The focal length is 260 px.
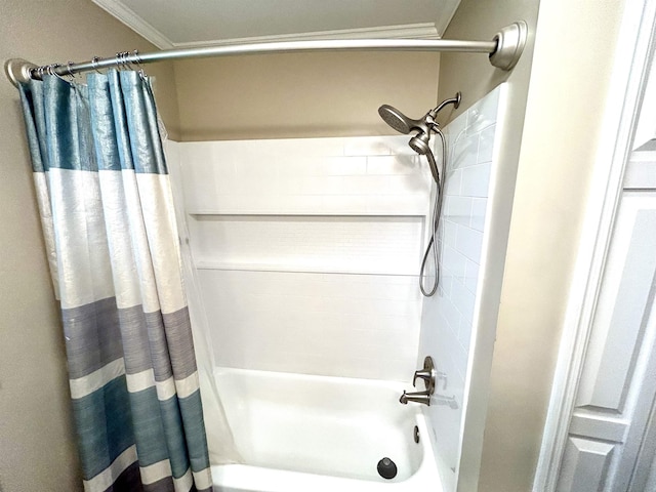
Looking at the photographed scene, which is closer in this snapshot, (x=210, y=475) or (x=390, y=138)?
(x=210, y=475)

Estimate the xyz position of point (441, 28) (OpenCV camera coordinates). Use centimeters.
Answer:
(53, -102, 121)

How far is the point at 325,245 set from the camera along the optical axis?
1580mm

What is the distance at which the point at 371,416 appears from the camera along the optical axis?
1627 mm

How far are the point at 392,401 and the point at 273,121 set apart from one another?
1789 millimetres

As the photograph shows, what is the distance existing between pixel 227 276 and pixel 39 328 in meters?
0.83

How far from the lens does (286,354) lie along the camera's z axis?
1703 mm

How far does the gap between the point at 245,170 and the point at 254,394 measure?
4.72 feet

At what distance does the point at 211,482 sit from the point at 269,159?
4.77 ft

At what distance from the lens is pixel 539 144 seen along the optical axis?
571 mm

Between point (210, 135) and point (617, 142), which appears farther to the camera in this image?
point (210, 135)

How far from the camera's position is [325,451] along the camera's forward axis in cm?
153

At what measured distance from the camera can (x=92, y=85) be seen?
0.77 meters

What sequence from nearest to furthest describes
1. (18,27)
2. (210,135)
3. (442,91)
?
(18,27)
(442,91)
(210,135)

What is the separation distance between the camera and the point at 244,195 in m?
1.49

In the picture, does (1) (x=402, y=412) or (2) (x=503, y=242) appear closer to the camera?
(2) (x=503, y=242)

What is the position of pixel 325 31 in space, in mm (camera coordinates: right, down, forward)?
(-13, -1056, 1281)

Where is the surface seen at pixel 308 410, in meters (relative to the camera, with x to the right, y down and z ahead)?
(-0.13, 1.08, 1.70)

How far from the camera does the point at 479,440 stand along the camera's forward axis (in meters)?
0.75

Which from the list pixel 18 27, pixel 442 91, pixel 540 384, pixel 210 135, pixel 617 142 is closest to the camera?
pixel 617 142

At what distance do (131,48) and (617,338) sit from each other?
208 centimetres

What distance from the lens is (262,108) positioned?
1458 millimetres

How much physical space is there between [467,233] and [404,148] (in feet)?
2.19
